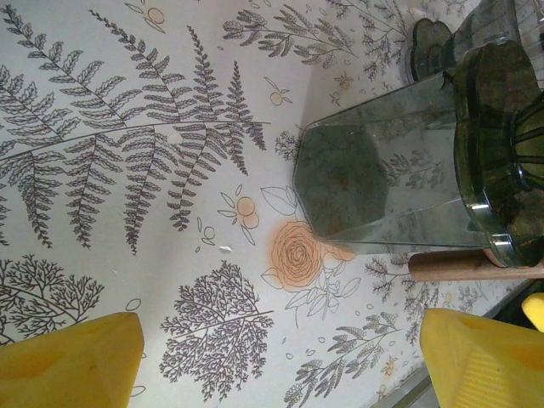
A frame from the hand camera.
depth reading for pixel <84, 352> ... 2.7 inches
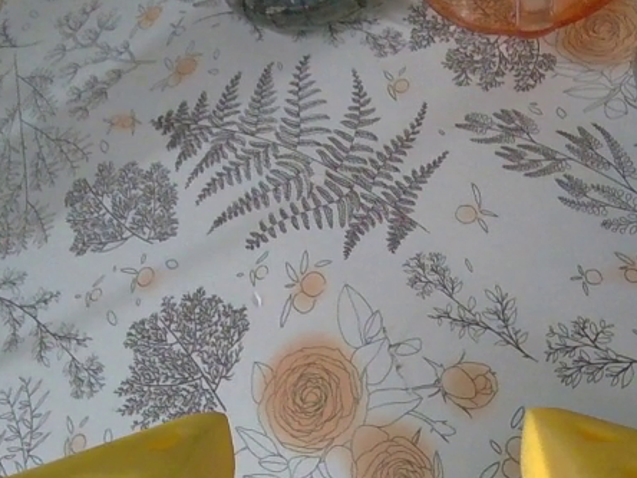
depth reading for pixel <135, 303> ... 10.0 inches
